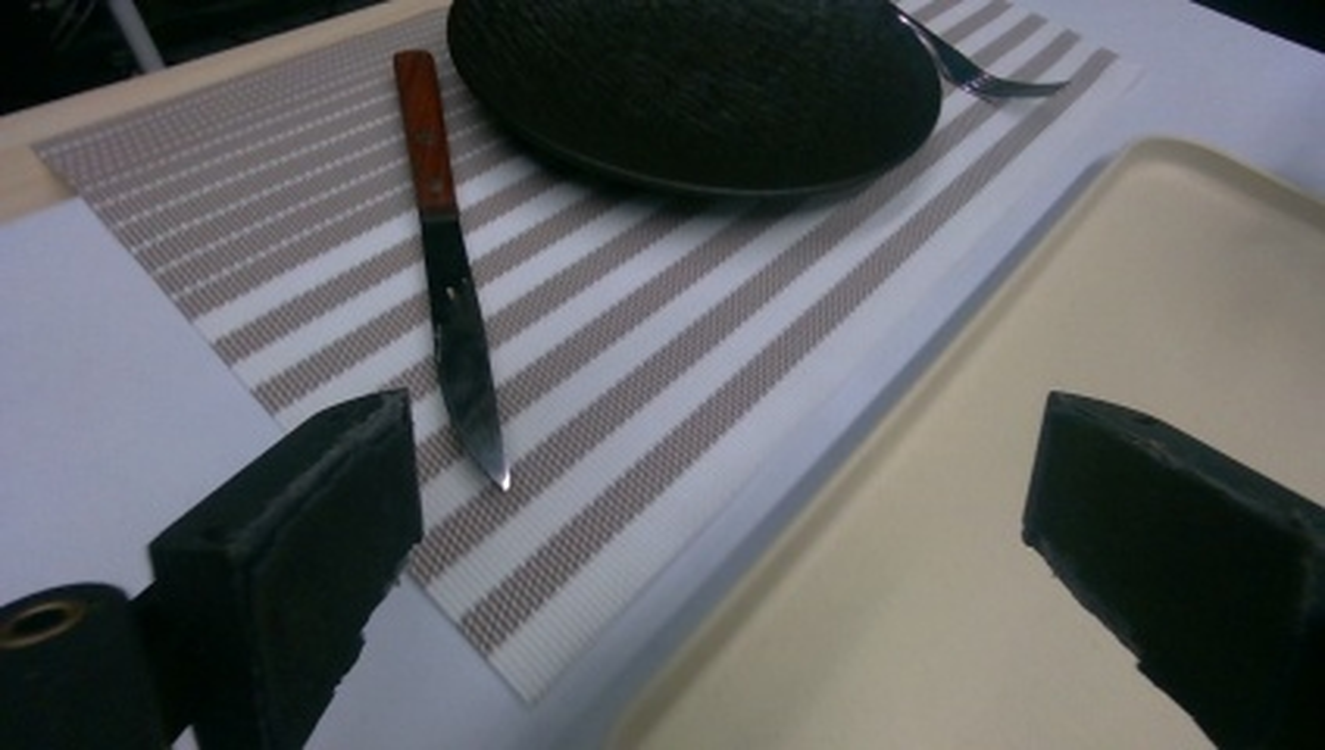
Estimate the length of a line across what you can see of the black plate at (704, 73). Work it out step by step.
True span ≈ 19.0 cm
Edges: (476, 98), (942, 98)
Span in pixels = 942 − 476 = 466 px
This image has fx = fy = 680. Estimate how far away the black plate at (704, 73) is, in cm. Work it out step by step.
Depth = focal length × true span / span in pixels = 680 × 19.0 / 466 = 27.7 cm
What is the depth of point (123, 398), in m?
0.183
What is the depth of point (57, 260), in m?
0.206
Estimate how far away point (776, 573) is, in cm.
16.9
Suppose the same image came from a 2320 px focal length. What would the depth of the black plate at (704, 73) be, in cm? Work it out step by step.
Depth = focal length × true span / span in pixels = 2320 × 19.0 / 466 = 94.6 cm
